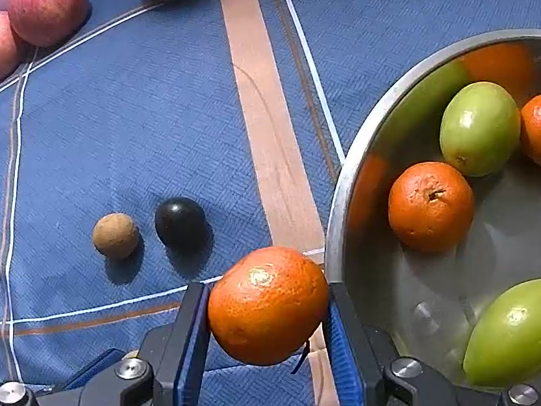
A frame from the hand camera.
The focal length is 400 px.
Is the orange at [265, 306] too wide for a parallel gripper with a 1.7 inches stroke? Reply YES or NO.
NO
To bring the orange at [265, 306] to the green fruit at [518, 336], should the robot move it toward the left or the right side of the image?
right
